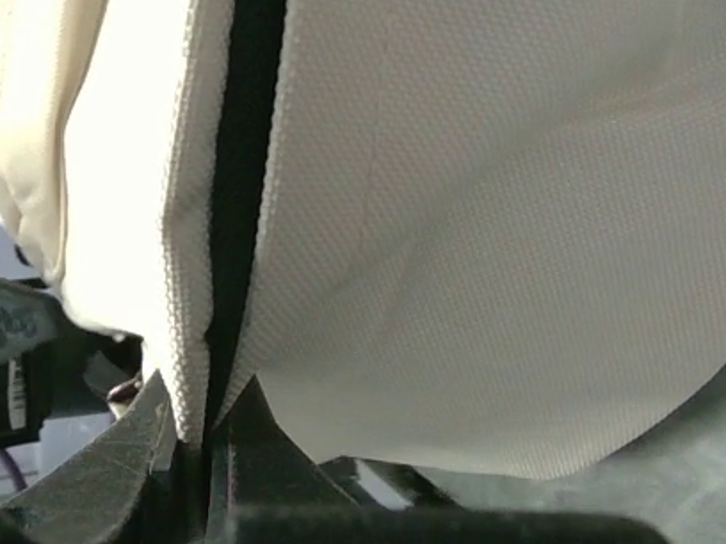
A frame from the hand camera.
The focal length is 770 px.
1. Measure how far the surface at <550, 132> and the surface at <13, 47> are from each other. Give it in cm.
16 cm
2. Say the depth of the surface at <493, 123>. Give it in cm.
10 cm
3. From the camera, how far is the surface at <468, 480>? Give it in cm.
24 cm
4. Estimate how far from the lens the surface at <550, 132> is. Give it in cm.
11 cm
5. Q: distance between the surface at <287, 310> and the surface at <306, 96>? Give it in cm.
3 cm
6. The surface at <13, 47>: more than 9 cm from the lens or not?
Yes
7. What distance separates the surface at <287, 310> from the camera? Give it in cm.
10 cm
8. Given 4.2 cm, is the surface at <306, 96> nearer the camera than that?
No
